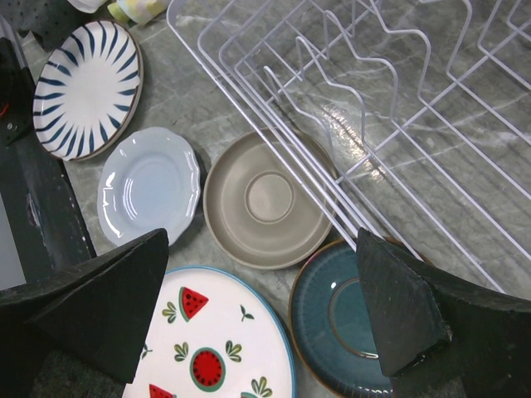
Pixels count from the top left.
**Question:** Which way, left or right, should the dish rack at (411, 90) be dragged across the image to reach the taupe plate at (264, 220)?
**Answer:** Left

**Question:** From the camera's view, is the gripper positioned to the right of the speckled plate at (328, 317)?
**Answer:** No

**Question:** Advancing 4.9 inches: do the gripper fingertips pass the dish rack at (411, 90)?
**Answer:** No

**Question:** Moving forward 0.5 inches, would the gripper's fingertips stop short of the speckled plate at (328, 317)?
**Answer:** Yes

